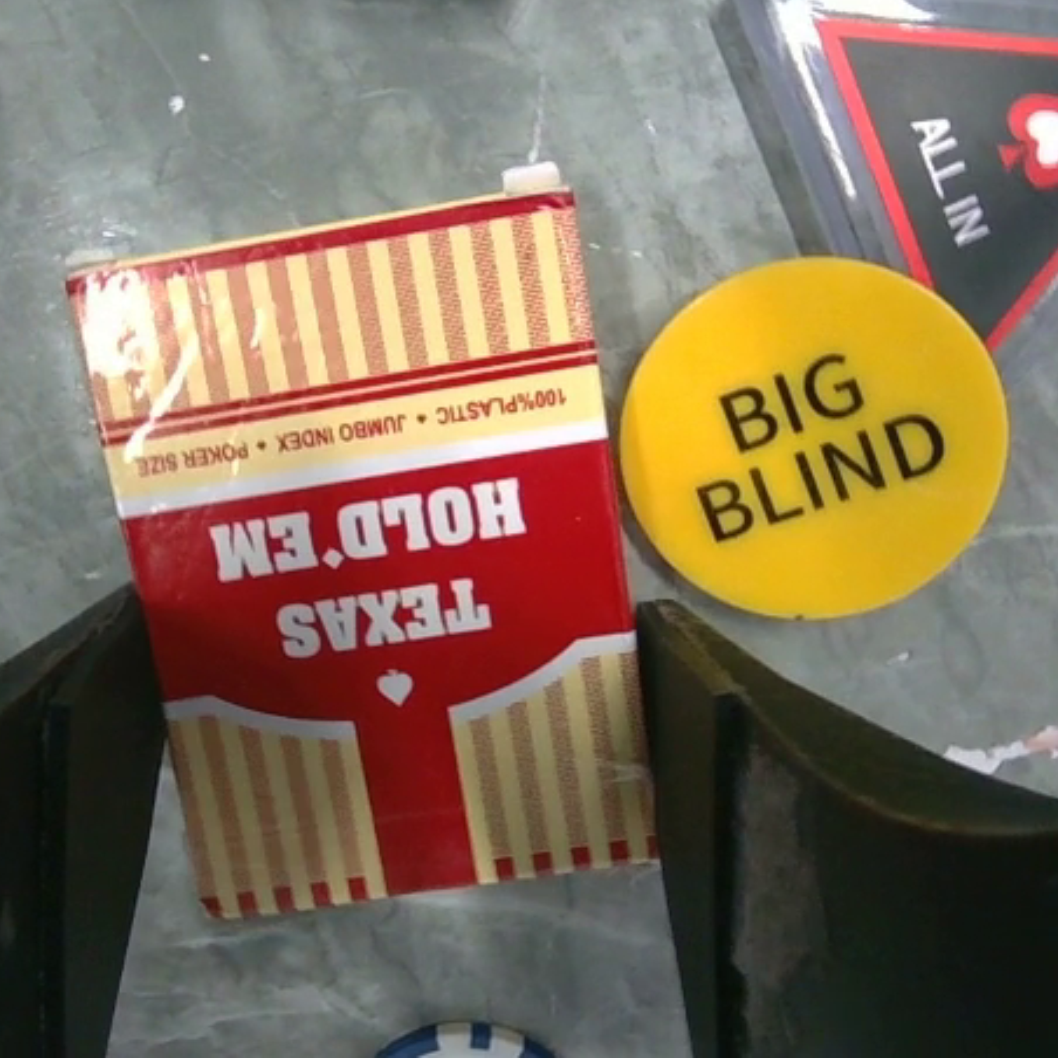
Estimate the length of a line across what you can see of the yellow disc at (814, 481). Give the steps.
Actual size ≈ 4.9 cm
Endpoints: (814, 258), (814, 616)
Size in the image = 616 - 258 = 358 px
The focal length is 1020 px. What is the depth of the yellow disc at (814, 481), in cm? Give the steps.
Depth = focal length × actual size / size in the image = 1020 × 4.9 / 358 = 14.0 cm
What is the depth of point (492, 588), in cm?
12.5
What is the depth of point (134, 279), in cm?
12.1
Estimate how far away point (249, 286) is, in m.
0.121
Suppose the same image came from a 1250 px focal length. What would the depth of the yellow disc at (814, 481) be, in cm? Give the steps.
Depth = focal length × actual size / size in the image = 1250 × 4.9 / 358 = 17.1 cm
